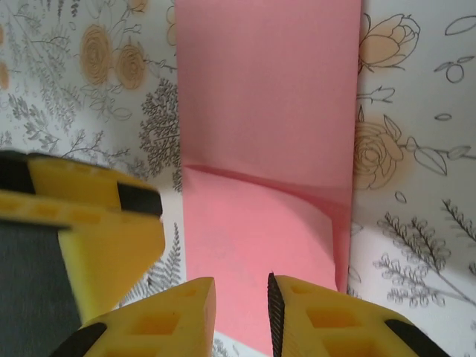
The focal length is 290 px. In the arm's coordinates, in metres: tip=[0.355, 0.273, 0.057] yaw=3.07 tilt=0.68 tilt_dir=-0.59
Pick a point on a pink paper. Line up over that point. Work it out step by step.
Pink paper: pixel (268, 67)
Where the gripper would land: (301, 246)
Error right in the image ≈ -0.014 m
Error up in the image ≈ 0.079 m
Image right, in the arm's axes = (cos(yaw), sin(yaw)) = (cos(3.07), sin(3.07)) = (-0.997, 0.072)
Image up, in the arm's axes = (-sin(yaw), cos(yaw)) = (-0.072, -0.997)
Move = error right · image right + error up · image up = -0.014 · (-0.997, 0.072) + 0.079 · (-0.072, -0.997) = (0.008, -0.080) m
New position = tip + move = (0.355, 0.273) + (0.008, -0.080) = (0.363, 0.193) m
Length of the move = √(0.008² + (-0.080)²) = 0.080 m
Already lined up (within 0.02 m)? 0.080 ≥ 0.02, so no
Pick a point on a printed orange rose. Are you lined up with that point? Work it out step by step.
Printed orange rose: pixel (94, 53)
Where the gripper would land: (301, 246)
Error right in the image ≈ -0.151 m
Error up in the image ≈ 0.109 m
Image right, in the arm's axes = (cos(yaw), sin(yaw)) = (cos(3.07), sin(3.07)) = (-0.997, 0.072)
Image up, in the arm's axes = (-sin(yaw), cos(yaw)) = (-0.072, -0.997)
Move = error right · image right + error up · image up = -0.151 · (-0.997, 0.072) + 0.109 · (-0.072, -0.997) = (0.143, -0.120) m
New position = tip + move = (0.355, 0.273) + (0.143, -0.120) = (0.498, 0.153) m
Length of the move = √(0.143² + (-0.120)²) = 0.187 m
Lined up (within 0.02 m)? 0.187 ≥ 0.02, so no
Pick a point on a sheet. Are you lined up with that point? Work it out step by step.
Sheet: pixel (120, 124)
Where the gripper would land: (301, 246)
Error right in the image ≈ -0.129 m
Error up in the image ≈ 0.060 m
Image right, in the arm's axes = (cos(yaw), sin(yaw)) = (cos(3.07), sin(3.07)) = (-0.997, 0.072)
Image up, in the arm's axes = (-sin(yaw), cos(yaw)) = (-0.072, -0.997)
Move = error right · image right + error up · image up = -0.129 · (-0.997, 0.072) + 0.060 · (-0.072, -0.997) = (0.124, -0.069) m
New position = tip + move = (0.355, 0.273) + (0.124, -0.069) = (0.479, 0.204) m
Length of the move = √(0.124² + (-0.069)²) = 0.142 m
Lined up (within 0.02 m)? 0.142 ≥ 0.02, so no
